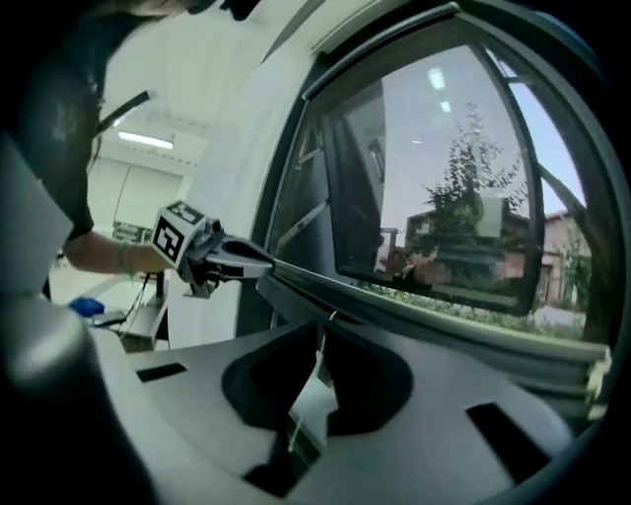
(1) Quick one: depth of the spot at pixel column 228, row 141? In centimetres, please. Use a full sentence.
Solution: The spot at pixel column 228, row 141 appears at a camera distance of 40.4 centimetres.
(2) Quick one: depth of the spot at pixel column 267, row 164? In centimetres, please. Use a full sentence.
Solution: The spot at pixel column 267, row 164 appears at a camera distance of 50.7 centimetres.
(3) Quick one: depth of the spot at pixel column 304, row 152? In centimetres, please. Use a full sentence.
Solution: The spot at pixel column 304, row 152 appears at a camera distance of 51.3 centimetres.
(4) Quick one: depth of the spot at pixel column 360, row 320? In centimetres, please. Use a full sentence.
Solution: The spot at pixel column 360, row 320 appears at a camera distance of 17.3 centimetres.
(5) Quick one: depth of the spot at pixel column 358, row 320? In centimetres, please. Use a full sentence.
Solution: The spot at pixel column 358, row 320 appears at a camera distance of 17.5 centimetres.
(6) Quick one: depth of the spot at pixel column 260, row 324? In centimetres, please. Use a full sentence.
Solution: The spot at pixel column 260, row 324 appears at a camera distance of 50.4 centimetres.
